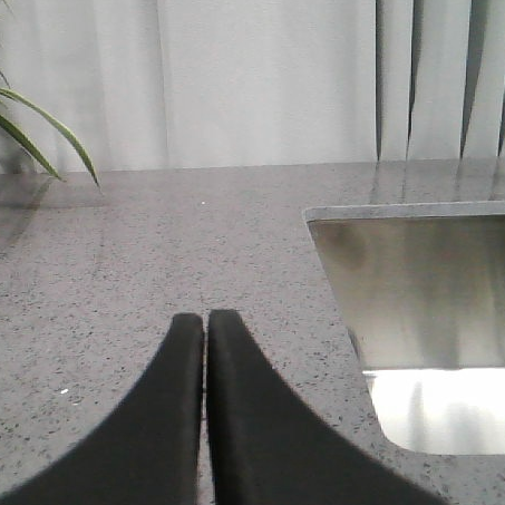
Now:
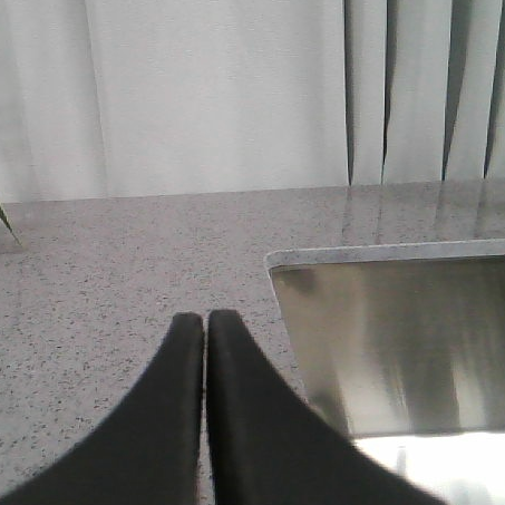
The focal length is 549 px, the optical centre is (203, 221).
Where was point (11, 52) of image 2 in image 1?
[94, 45]
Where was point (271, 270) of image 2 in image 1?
[308, 223]
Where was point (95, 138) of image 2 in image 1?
[160, 118]
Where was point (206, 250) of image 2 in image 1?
[254, 206]
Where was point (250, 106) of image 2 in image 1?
[292, 92]
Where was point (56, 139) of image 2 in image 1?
[127, 118]
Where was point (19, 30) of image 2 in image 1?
[102, 26]
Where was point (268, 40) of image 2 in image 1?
[309, 35]
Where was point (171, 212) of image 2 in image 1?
[223, 180]
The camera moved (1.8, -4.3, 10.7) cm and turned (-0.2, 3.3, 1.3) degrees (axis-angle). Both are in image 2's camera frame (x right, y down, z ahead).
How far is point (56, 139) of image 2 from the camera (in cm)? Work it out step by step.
Match in image 1: (127, 118)
Lens distortion: small
With the camera's turn undone = (127, 118) rotated by (0.2, -3.3, -1.3) degrees = (92, 117)
Disparity in x = 92 - 56 = 36 px
Pixels from centre = 92 - 203 = -111 px
Depth = (focal length × move right - pixels from centre × move ahead) / disparity = (549 × 1.8 - (-111) × 10.7) / 36 = (988.2 - (-1187.7)) / 36 = 2175.9 / 36 = 60.4 cm
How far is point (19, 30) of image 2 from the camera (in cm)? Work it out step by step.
Match in image 1: (102, 26)
Lens distortion: small
With the camera's turn undone = (102, 26) rotated by (0.2, -3.3, -1.3) degrees = (64, 24)
Disparity in x = 64 - 19 = 45 px
Pixels from centre = 64 - 203 = -139 px
Depth = (focal length × move right - pixels from centre × move ahead) / disparity = (549 × 1.8 - (-139) × 10.7) / 45 = (988.2 - (-1487.3)) / 45 = 2475.5 / 45 = 55.0 cm
